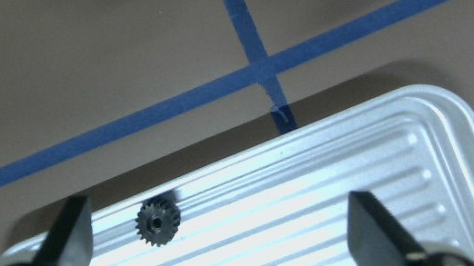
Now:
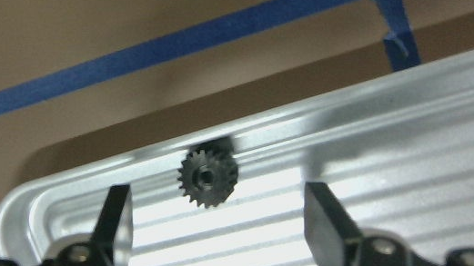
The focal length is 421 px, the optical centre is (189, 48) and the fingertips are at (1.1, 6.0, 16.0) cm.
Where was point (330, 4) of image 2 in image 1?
[233, 89]
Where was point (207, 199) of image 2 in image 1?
[158, 240]
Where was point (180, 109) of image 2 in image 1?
[133, 174]
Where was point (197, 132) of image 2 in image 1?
[149, 189]
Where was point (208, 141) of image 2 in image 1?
[157, 195]
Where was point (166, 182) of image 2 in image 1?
[126, 230]
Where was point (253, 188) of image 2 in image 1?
[192, 227]
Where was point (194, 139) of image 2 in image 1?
[146, 195]
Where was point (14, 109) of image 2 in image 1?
[1, 185]
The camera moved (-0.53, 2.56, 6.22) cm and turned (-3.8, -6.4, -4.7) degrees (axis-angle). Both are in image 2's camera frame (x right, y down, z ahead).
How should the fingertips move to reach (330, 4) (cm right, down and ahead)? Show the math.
Same point in image 1: (233, 89)
Lens distortion: small
With the camera's turn undone = (233, 89) rotated by (3.8, 6.4, 4.7) degrees = (279, 67)
Disparity in y = 67 - 4 = 63 px
Pixels from centre = 67 - 48 = 19 px
Depth = (focal length × move down - pixels from centre × move ahead) / disparity = (421 × 2.56 - 19 × 6.22) / 63 = (1077.76 - 118.18) / 63 = 959.58 / 63 = 15.2 cm
Right of the camera = (x - centre x) × depth / focal length = (330 - 189) × 15.2 / 421 = 5.1 cm
Down from the camera = (y - centre y) × depth / focal length = (4 - 48) × 15.2 / 421 = -1.6 cm
From the fingertips = (right, down, depth) - fingertips = (5.1, -1.6, 15.2) - (1.1, 6.0, 16.0) = (4.0, -7.6, -0.8) cm
Between the fingers? no
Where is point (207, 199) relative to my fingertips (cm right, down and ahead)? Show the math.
Same point in image 1: (158, 240)
Lens distortion: small
With the camera's turn undone = (158, 240) rotated by (3.8, 6.4, 4.7) degrees = (191, 205)
Disparity in x = 191 - 207 = -16 px
Pixels from centre = 191 - 189 = 2 px
Depth = (focal length × move right - pixels from centre × move ahead) / disparity = (421 × (-0.53) - 2 × 6.22) / (-16) = (-223.13 - 12.44) / (-16) = -235.57 / (-16) = 14.7 cm
Right of the camera = (x - centre x) × depth / focal length = (207 - 189) × 14.7 / 421 = 0.6 cm
Down from the camera = (y - centre y) × depth / focal length = (199 - 48) × 14.7 / 421 = 5.3 cm
From the fingertips = (right, down, depth) - fingertips = (0.6, 5.3, 14.7) - (1.1, 6.0, 16.0) = (-0.5, -0.7, -1.3) cm
Between the fingers? yes
